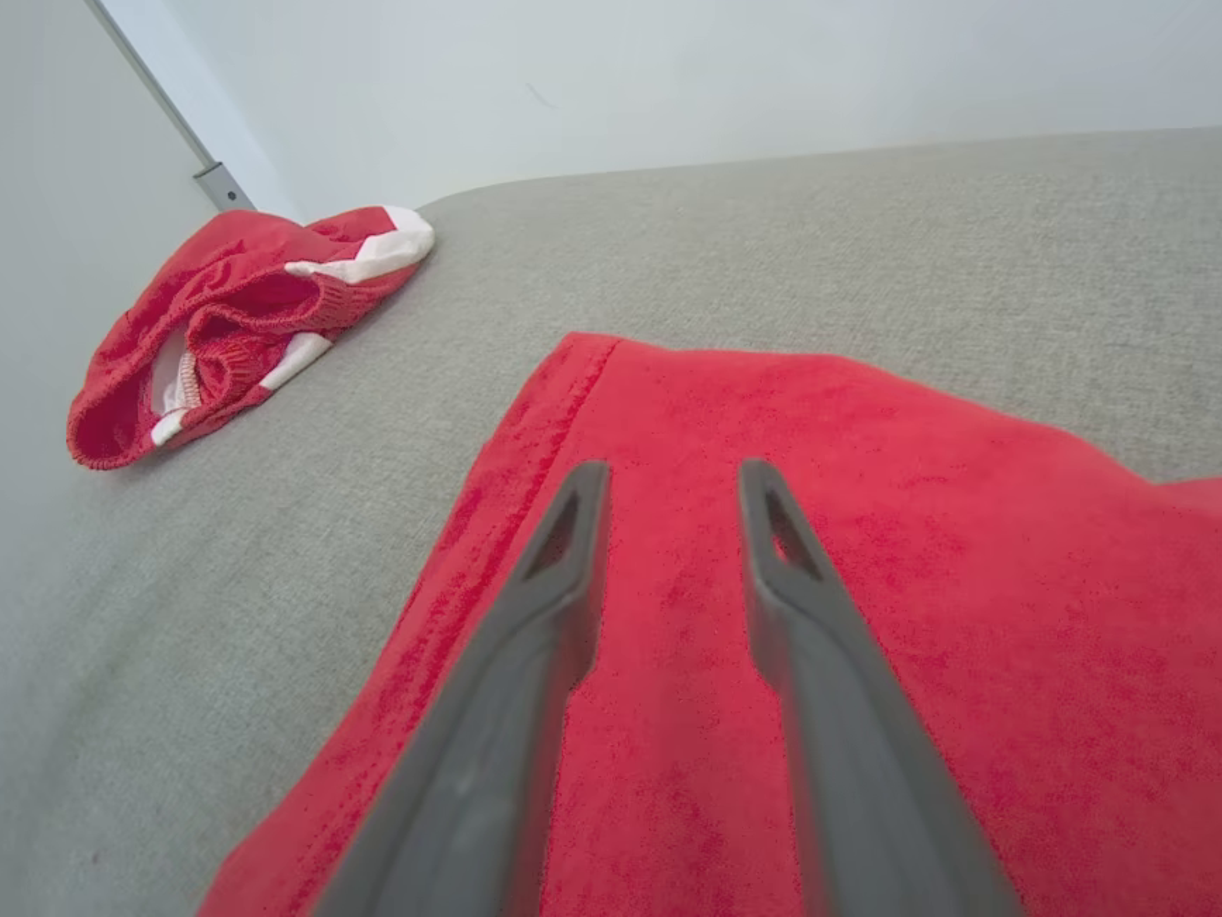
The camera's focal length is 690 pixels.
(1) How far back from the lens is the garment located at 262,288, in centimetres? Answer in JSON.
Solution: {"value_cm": 35.0}
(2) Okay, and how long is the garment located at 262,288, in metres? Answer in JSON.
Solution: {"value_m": 0.212}
